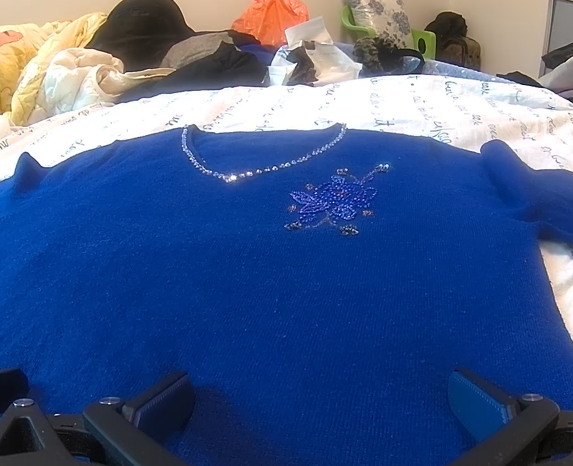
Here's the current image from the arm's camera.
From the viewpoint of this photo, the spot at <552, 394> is 119 mm away.
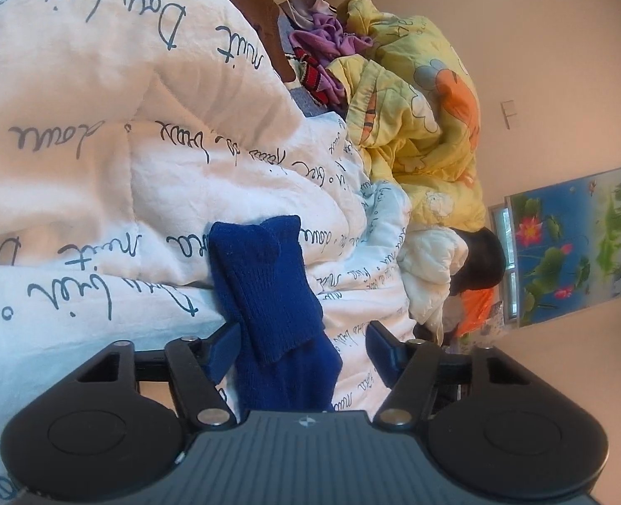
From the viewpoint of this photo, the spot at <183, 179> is 152 mm away.
